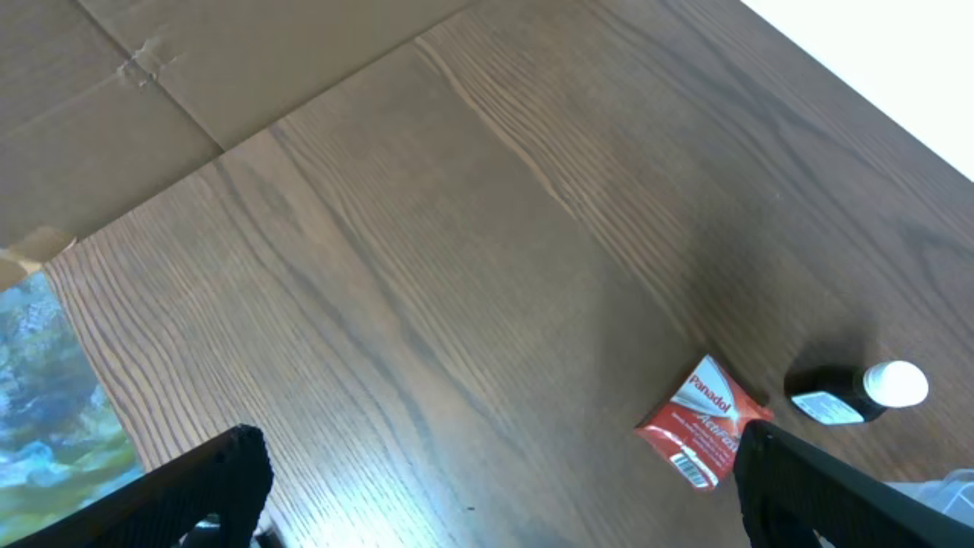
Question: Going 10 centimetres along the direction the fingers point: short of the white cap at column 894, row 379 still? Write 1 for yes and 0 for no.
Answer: 1

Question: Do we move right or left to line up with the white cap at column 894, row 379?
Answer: Right

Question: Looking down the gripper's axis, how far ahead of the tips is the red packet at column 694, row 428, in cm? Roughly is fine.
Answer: Around 23 centimetres

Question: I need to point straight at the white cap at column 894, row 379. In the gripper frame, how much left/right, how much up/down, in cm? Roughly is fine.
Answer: Right: 28 centimetres and down: 14 centimetres

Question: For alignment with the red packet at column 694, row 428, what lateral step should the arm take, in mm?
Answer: Right: 164 millimetres

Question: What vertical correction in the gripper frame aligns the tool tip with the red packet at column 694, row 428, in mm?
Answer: Down: 212 millimetres

